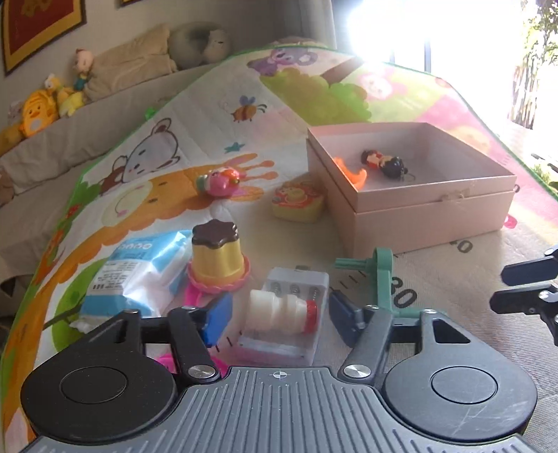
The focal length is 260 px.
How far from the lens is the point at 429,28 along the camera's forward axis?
1.766m

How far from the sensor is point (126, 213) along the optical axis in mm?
345

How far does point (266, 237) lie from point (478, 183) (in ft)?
0.715

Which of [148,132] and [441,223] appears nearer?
[441,223]

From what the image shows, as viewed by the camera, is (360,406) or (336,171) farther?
(336,171)

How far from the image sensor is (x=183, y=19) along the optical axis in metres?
0.974

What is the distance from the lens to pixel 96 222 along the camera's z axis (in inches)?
13.78

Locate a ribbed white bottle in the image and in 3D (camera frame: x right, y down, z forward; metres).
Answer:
[278, 312], at (0.000, 0.052, 0.153)

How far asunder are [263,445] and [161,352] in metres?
0.147

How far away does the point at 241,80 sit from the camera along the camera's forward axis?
0.572m

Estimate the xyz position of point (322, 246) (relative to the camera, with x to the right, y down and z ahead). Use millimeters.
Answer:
(41, 19, 245)

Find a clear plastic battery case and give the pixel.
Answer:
(296, 287)

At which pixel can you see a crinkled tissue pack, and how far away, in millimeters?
(137, 273), 177 millimeters

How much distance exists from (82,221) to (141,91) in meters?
0.847

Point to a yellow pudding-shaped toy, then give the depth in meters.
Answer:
(216, 256), 0.194 meters

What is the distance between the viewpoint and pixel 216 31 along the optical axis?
1007mm

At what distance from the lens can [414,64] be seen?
7.466 feet

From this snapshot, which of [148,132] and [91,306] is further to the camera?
[148,132]

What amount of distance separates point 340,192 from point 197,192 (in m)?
0.222

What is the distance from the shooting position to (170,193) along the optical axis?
1.249ft

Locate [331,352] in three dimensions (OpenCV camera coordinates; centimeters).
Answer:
(3.5, 8.4, 15.9)
